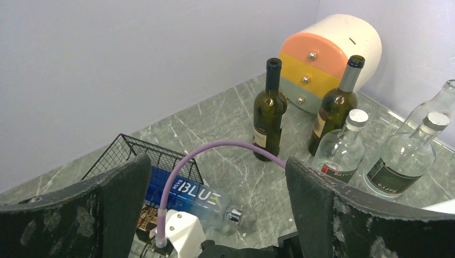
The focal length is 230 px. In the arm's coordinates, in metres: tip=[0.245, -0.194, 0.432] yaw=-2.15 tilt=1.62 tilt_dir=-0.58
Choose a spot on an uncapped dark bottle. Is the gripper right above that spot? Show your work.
Uncapped dark bottle: pixel (268, 115)
Where the gripper would land: below the picture
Gap right in the picture ≈ 0.083 m
Gap up in the picture ≈ 0.281 m
Picture right, in the arm's axes = (cos(yaw), sin(yaw)) = (cos(-2.15), sin(-2.15)) = (-0.547, -0.837)
Picture up, in the arm's axes = (-sin(yaw), cos(yaw)) = (0.837, -0.547)
Move = gap right · picture right + gap up · picture up = 0.083 · (-0.547, -0.837) + 0.281 · (0.837, -0.547) = (0.190, -0.223) m
Target = tip + move = (0.245, -0.194) + (0.190, -0.223) = (0.435, -0.417) m
Length of the move = √(0.190² + (-0.223)²) = 0.293 m
Lined up (within 0.02 m)? 0.293 ≥ 0.02, so no
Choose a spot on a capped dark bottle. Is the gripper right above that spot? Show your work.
Capped dark bottle: pixel (334, 110)
Where the gripper would land: below the picture
Gap right in the picture ≈ 0.225 m
Gap up in the picture ≈ 0.286 m
Picture right, in the arm's axes = (cos(yaw), sin(yaw)) = (cos(-2.15), sin(-2.15)) = (-0.547, -0.837)
Picture up, in the arm's axes = (-sin(yaw), cos(yaw)) = (0.837, -0.547)
Move = gap right · picture right + gap up · picture up = 0.225 · (-0.547, -0.837) + 0.286 · (0.837, -0.547) = (0.116, -0.345) m
Target = tip + move = (0.245, -0.194) + (0.116, -0.345) = (0.361, -0.539) m
Length of the move = √(0.116² + (-0.345)²) = 0.364 m
Lined up (within 0.02 m)? 0.364 ≥ 0.02, so no
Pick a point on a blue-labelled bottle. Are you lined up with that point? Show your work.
Blue-labelled bottle: pixel (188, 194)
Where the gripper would land: below the picture
Gap right in the picture ≈ -0.096 m
Gap up in the picture ≈ 0.149 m
Picture right, in the arm's axes = (cos(yaw), sin(yaw)) = (cos(-2.15), sin(-2.15)) = (-0.547, -0.837)
Picture up, in the arm's axes = (-sin(yaw), cos(yaw)) = (0.837, -0.547)
Move = gap right · picture right + gap up · picture up = -0.096 · (-0.547, -0.837) + 0.149 · (0.837, -0.547) = (0.177, -0.001) m
Target = tip + move = (0.245, -0.194) + (0.177, -0.001) = (0.422, -0.195) m
Length of the move = √(0.177² + (-0.001)²) = 0.177 m
Lined up (within 0.02 m)? 0.177 ≥ 0.02, so no
